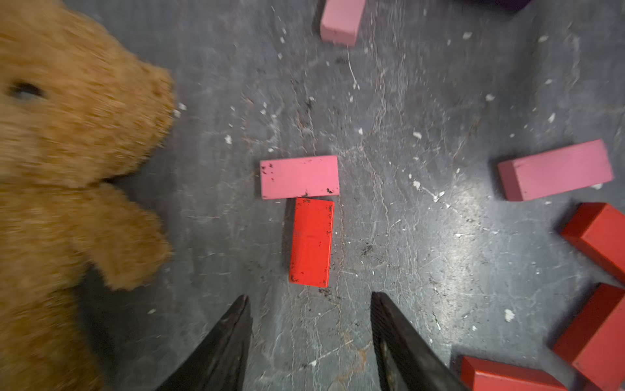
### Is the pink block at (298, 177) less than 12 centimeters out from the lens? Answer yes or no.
No.

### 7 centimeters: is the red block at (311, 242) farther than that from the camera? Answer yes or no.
Yes.

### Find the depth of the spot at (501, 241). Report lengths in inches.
6.3 inches, roughly.

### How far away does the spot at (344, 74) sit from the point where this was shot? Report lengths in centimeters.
Looks like 17.5 centimeters.

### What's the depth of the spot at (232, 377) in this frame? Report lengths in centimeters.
Around 8.1 centimeters.

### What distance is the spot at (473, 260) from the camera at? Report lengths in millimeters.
Maybe 161 millimeters.

